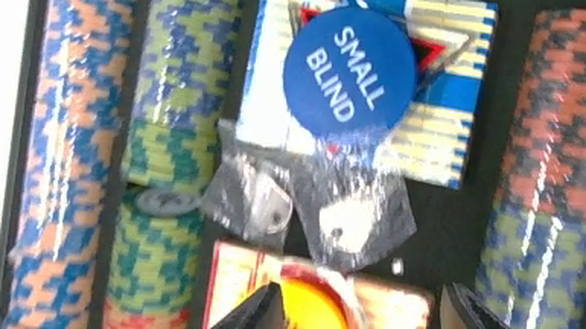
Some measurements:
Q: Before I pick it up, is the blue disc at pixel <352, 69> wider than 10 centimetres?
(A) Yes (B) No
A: (B) No
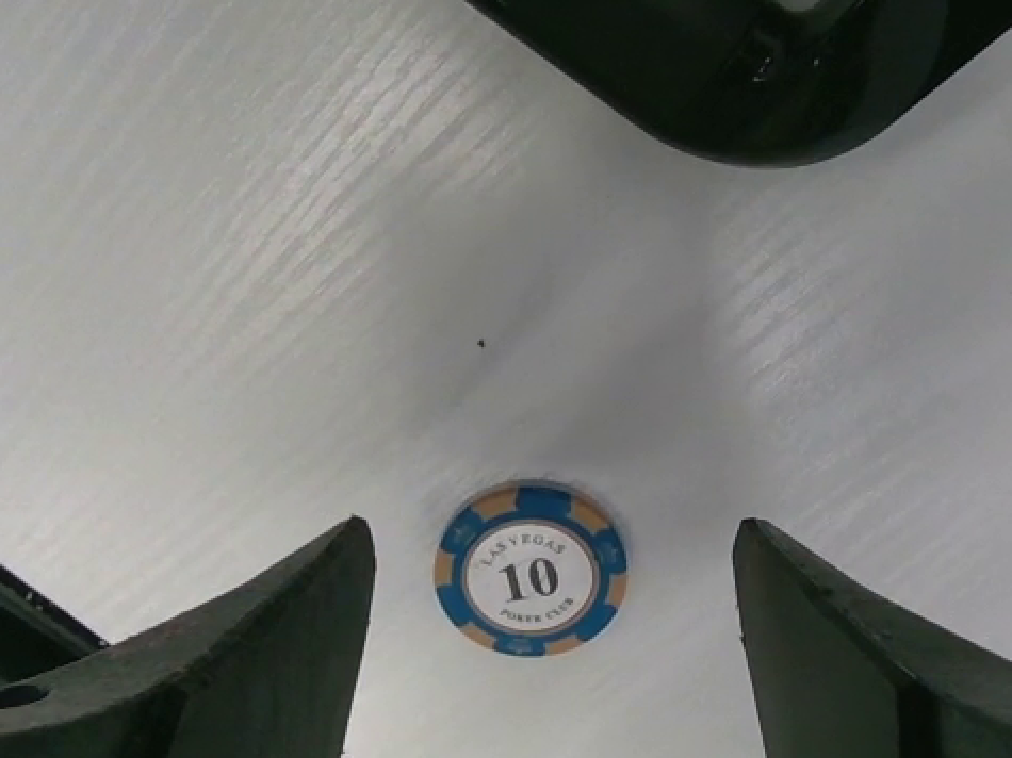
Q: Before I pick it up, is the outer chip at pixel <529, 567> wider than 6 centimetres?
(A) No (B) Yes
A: (A) No
